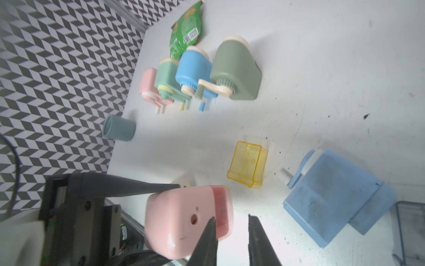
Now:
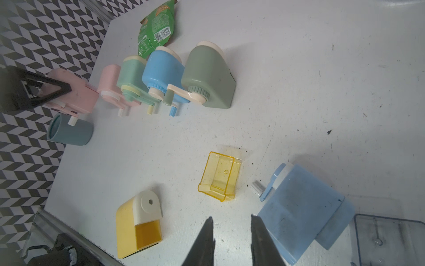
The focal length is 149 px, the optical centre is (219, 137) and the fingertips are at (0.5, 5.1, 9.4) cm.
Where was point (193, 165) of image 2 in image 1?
[222, 155]
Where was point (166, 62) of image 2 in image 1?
[196, 60]
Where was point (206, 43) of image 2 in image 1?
[232, 37]
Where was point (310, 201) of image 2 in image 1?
[343, 184]
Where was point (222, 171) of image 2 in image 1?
[249, 160]
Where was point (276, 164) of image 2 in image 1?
[304, 152]
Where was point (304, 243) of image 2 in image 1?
[336, 226]
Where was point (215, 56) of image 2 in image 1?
[241, 49]
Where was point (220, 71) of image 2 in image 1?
[246, 63]
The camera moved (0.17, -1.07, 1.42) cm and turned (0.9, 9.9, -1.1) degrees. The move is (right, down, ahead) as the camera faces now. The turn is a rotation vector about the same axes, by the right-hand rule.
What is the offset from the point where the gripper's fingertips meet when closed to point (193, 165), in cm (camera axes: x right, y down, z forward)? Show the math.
Match in image 1: (222, 155)
Lens distortion: small
Corrected for the turn = (222, 155) rotated by (-0.9, -9.9, 1.1) degrees = (196, 157)
Shift in y = 157 - 165 = -8 px, too small to triangulate
Estimated depth ~ 26.1 cm
Right of the camera ~ -4.4 cm
Down from the camera ~ 4.7 cm
From the fingertips = (right, down, depth) - fingertips = (-4.4, 4.7, 26.1) - (0.5, 5.1, 9.4) = (-4.9, -0.4, 16.7) cm
Would the fingertips close on that exact spot? no
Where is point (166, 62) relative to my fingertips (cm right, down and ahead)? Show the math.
Match in image 1: (196, 60)
Lens distortion: small
Corrected for the turn = (196, 60) rotated by (-0.9, -9.9, 1.1) degrees = (170, 59)
Shift in x = 170 - 166 = 4 px, too small to triangulate
Estimated depth ~ 25.9 cm
Right of the camera ~ -9.2 cm
Down from the camera ~ -12.2 cm
From the fingertips = (right, down, depth) - fingertips = (-9.2, -12.2, 25.9) - (0.5, 5.1, 9.4) = (-9.7, -17.3, 16.5) cm
Would the fingertips close on that exact spot? no
